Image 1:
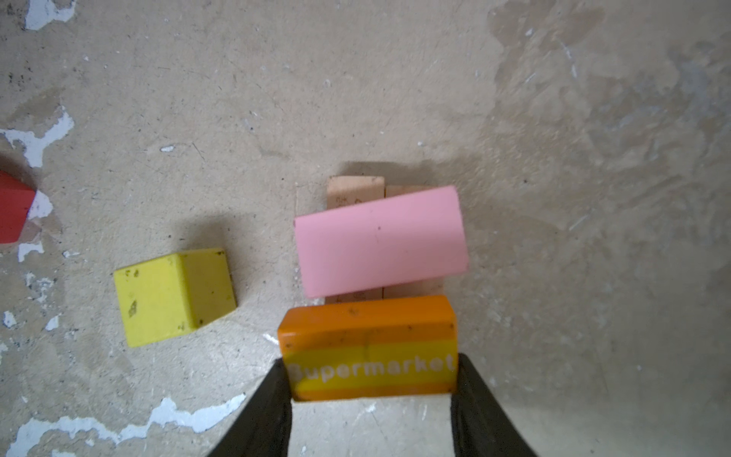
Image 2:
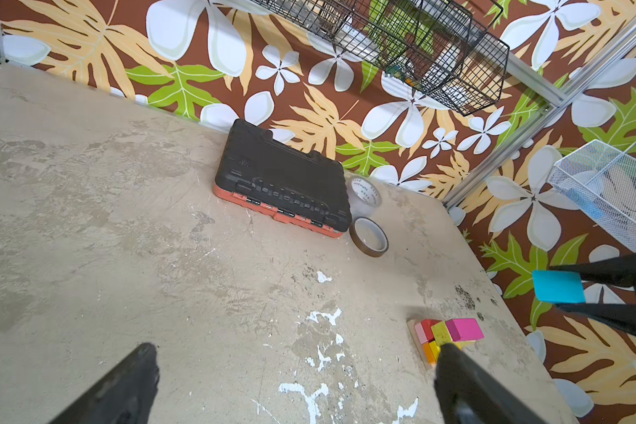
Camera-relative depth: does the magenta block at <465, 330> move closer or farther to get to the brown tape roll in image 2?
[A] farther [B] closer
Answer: A
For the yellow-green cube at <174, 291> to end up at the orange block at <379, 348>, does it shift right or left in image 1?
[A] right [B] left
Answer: A
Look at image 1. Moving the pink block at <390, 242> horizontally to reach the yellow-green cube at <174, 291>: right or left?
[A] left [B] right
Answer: A
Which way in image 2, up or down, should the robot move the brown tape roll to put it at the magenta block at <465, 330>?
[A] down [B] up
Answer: A
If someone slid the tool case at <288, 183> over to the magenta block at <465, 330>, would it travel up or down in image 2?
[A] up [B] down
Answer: B
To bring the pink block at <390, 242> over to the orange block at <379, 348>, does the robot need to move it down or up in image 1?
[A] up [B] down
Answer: B
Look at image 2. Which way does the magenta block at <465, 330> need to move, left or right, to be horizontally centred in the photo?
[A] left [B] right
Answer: A
